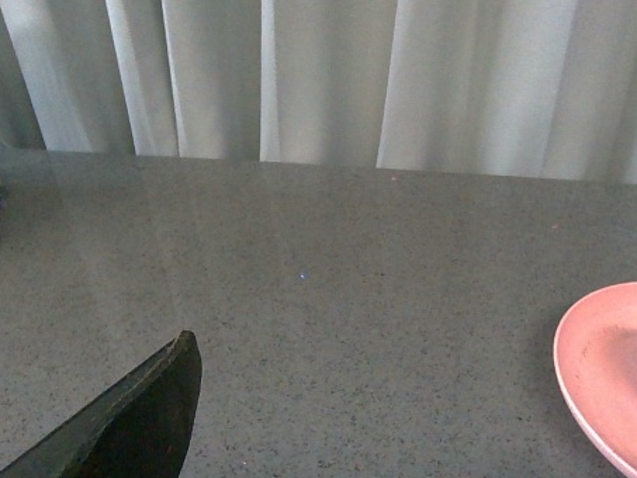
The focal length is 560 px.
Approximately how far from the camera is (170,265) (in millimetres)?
569

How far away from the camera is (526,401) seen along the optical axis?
0.39 m

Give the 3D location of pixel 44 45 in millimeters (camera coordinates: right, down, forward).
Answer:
(-339, -240, 724)

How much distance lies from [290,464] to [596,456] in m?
0.20

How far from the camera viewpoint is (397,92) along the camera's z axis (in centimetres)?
66.0

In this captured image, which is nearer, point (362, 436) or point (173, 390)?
point (173, 390)

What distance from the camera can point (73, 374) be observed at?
44.5cm

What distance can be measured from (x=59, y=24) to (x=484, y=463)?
686mm

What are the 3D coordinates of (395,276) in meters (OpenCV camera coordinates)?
(0.074, 0.035, 0.531)

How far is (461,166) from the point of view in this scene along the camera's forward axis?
72.5 centimetres

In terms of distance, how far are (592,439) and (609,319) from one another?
0.14 m

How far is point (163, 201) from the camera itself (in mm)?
692

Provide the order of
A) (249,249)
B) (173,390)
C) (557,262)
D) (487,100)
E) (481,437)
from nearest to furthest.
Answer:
(173,390)
(481,437)
(557,262)
(249,249)
(487,100)

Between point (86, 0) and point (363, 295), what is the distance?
1.696ft

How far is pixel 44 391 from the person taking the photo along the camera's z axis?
0.43m

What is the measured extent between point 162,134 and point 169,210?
0.16m

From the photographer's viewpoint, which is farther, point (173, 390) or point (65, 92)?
point (65, 92)

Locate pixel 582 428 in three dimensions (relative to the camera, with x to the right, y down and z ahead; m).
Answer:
(0.166, 0.119, 0.339)

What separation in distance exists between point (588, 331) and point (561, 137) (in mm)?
312

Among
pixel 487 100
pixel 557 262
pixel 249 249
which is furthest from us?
pixel 487 100

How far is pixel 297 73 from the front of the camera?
26.61 inches

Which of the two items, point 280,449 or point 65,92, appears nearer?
point 280,449

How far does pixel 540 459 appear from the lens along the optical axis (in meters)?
0.35
